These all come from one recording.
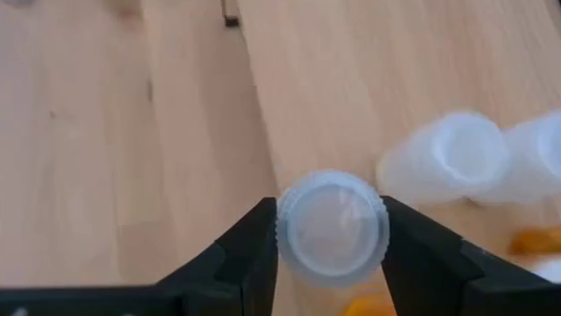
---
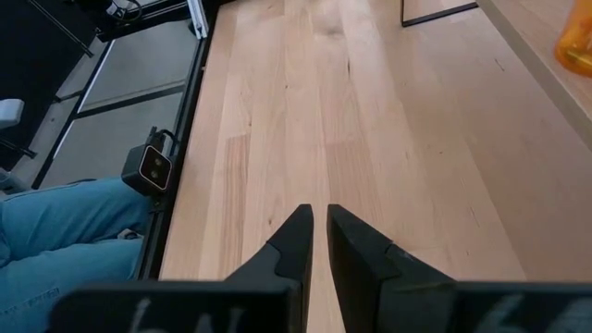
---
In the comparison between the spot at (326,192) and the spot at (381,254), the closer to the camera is the spot at (381,254).
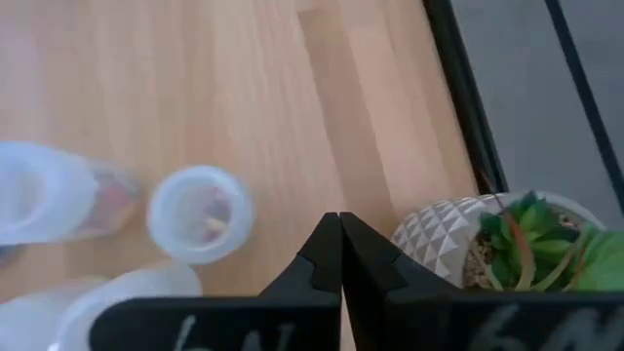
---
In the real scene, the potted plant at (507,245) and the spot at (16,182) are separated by 23.5cm, point to point.
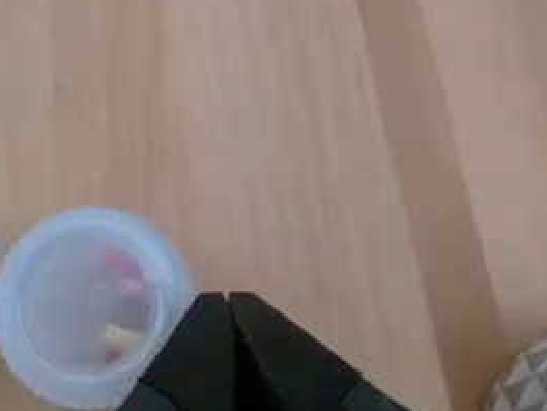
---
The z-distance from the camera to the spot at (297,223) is 16.5cm.
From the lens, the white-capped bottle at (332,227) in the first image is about 9.4cm away.
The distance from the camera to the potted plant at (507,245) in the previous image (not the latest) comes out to 19.2cm.
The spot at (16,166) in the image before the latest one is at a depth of 9.7cm.
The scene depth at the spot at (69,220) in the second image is 51.4cm.
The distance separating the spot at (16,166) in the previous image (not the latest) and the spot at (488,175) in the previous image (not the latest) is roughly 35.4cm.
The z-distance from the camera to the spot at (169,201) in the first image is 31.2cm.
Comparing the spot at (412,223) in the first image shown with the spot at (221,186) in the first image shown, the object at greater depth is the spot at (221,186) in the first image shown.
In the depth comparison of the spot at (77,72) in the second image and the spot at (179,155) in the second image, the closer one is the spot at (179,155) in the second image.
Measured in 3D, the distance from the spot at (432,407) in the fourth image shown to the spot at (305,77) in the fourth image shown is 8.4cm.
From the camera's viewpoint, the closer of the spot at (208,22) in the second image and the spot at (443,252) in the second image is the spot at (443,252) in the second image.
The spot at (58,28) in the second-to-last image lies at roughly 15.6cm from the camera.
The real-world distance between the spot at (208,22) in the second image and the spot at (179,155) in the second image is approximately 31.9cm.
